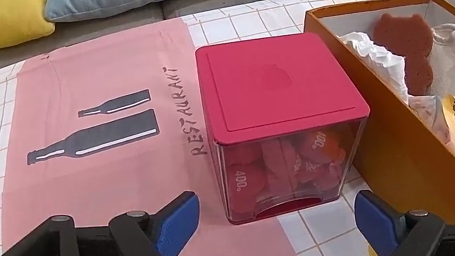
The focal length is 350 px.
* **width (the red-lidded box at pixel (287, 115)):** 119 millimetres
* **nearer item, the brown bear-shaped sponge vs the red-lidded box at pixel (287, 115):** the red-lidded box
